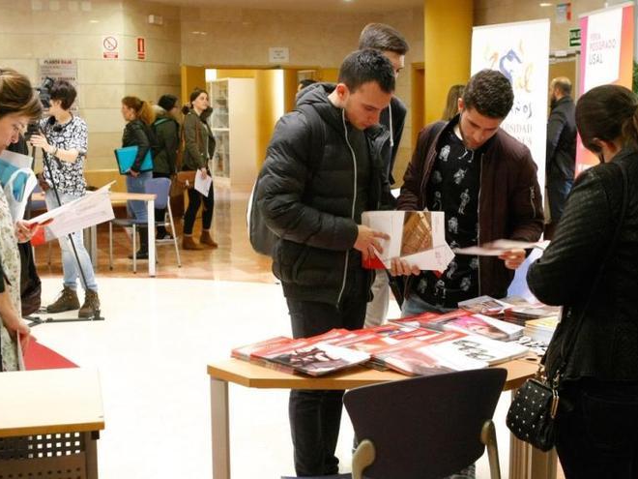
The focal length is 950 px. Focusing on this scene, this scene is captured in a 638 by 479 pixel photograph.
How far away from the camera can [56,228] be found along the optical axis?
15.3ft

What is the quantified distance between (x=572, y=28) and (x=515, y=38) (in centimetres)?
497

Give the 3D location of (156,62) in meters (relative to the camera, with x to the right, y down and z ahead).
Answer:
(-2.41, -2.62, 13.99)

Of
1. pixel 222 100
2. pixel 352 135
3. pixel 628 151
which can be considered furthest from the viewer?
pixel 222 100

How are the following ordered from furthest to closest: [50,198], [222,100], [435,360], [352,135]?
[222,100], [50,198], [352,135], [435,360]

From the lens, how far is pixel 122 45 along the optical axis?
1324cm

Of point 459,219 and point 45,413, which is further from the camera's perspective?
point 459,219

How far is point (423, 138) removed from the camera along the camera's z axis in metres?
3.57

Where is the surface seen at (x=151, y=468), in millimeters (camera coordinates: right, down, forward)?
(-720, 983, 4059)

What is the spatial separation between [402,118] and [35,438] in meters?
2.19

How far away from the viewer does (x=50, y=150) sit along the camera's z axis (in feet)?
22.2

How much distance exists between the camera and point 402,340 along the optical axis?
9.37 ft

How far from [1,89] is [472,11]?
1105cm

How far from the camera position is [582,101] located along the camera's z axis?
232 cm

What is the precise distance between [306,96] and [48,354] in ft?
4.30

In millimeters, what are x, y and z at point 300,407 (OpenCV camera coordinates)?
(-64, 571, 3211)

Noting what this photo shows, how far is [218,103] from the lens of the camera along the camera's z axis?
20.0 m

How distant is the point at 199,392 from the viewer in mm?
5130

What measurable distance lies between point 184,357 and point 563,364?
3929mm

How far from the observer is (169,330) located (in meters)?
6.63

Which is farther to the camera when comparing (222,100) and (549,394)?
(222,100)

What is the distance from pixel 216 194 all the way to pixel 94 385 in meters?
15.1
